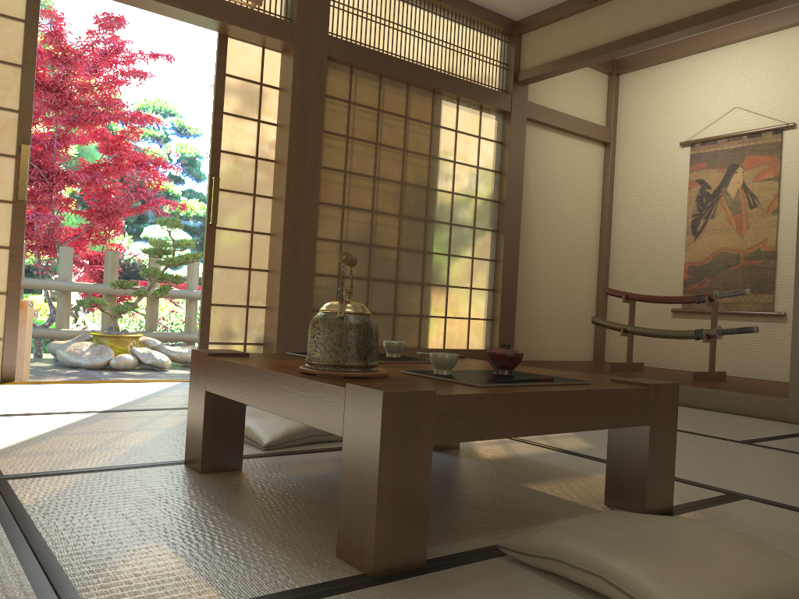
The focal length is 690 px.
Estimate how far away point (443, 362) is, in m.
1.751
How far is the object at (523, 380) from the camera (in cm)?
171.6
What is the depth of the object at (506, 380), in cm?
180.4
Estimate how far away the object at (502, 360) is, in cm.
183.8
